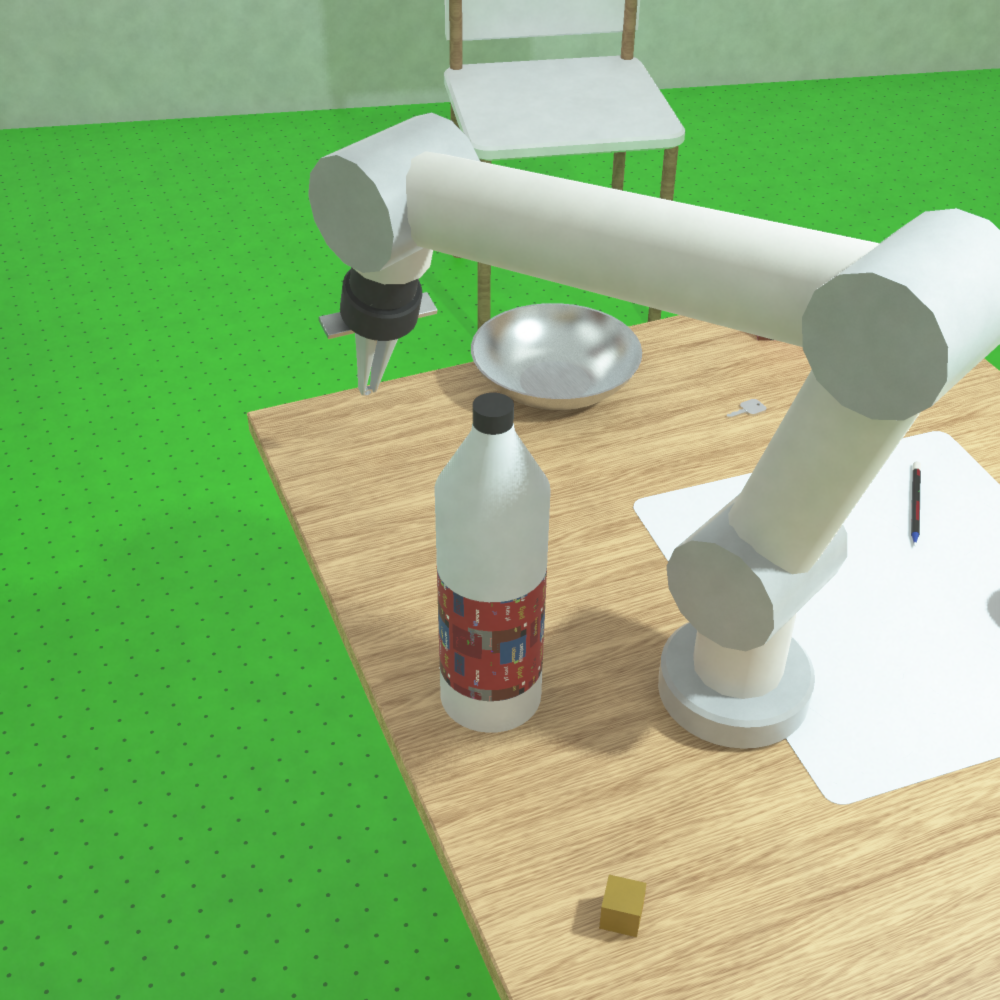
Prompt: Does the camera see the block at (622, 905) from a shorter distance than the bowl at (556, 355)?
Response: Yes

Prompt: What's the range from the camera to the key at (749, 408)?
Response: It's 146 centimeters away.

Prompt: Next: depth of the pen at (916, 501) minus depth of the surface at (479, 717).
Response: Around 23 centimeters, I think.

Prompt: what is distance of the surface at (930, 354) to the camera
Response: Roughly 78 centimeters from the viewpoint.

Prompt: How far is the surface at (603, 305) from me, looking through this camera?
Response: That's 297 centimeters.

Prompt: Note to self: check how much farther the surface at (34, 458) is from the camera than the surface at (952, 396).
Response: 103 centimeters behind.

Prompt: At what distance from the camera does the surface at (774, 659) appear?
Response: I'd say 107 centimeters.

